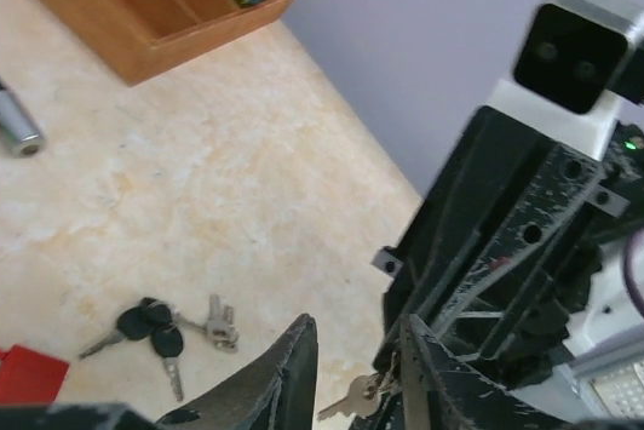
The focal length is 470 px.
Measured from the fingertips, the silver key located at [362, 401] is 4.1 cm away.
